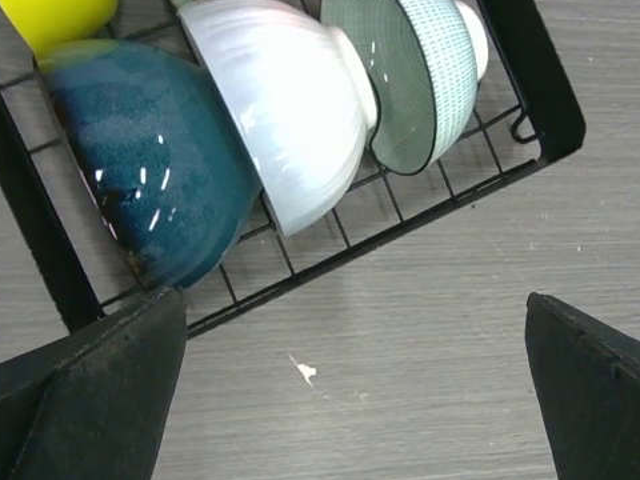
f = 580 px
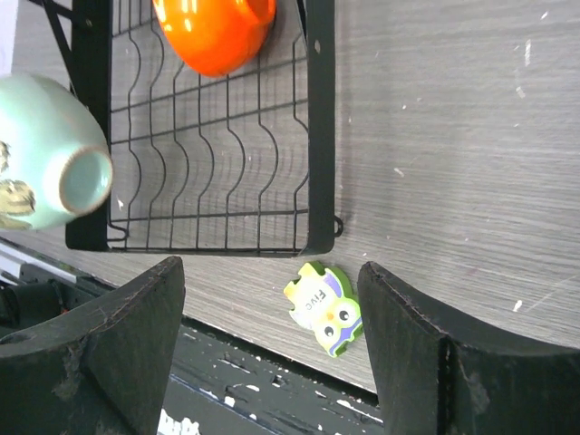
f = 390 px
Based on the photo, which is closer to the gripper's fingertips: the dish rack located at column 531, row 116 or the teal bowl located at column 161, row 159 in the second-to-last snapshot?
teal bowl
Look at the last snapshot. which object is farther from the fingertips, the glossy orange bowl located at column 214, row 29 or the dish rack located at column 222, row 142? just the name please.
dish rack
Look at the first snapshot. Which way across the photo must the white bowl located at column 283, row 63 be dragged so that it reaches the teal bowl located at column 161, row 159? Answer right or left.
left
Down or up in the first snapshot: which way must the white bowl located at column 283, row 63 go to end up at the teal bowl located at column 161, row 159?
down
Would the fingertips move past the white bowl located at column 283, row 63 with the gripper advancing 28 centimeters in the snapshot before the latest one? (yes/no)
yes
